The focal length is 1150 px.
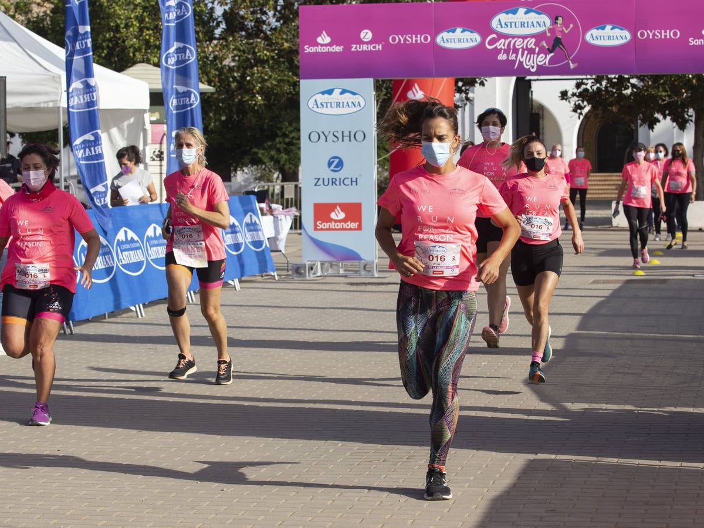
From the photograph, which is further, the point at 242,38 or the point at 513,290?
the point at 242,38

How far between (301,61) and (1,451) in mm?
10296

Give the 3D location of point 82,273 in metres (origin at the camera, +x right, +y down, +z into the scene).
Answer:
(-1.74, 0.06, 7.41)

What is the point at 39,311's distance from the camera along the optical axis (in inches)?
285

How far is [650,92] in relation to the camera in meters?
26.2

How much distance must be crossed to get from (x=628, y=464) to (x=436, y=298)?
4.85ft

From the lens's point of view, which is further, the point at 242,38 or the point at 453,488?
the point at 242,38

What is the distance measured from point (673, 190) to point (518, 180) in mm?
12651

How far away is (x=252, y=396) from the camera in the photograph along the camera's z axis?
27.1ft

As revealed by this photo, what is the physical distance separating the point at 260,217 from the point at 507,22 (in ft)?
14.5

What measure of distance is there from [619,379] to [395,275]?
8.44 meters

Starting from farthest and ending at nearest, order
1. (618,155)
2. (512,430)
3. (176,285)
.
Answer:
(618,155)
(176,285)
(512,430)

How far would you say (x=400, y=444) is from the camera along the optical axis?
22.0 ft

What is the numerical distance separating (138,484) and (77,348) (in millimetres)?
5058

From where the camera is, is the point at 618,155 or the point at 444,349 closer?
the point at 444,349

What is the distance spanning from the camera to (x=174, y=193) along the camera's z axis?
28.1 feet

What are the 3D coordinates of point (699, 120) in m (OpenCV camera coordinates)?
(8.29, -3.42, 27.48)

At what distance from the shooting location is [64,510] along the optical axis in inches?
213

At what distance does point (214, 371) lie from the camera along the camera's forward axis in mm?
9354

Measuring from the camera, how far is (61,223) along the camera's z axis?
7.39 meters

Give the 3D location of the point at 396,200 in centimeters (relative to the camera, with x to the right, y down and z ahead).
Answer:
(22, -31, 566)

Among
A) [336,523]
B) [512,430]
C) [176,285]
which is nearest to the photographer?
[336,523]

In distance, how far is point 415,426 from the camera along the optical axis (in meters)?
7.19
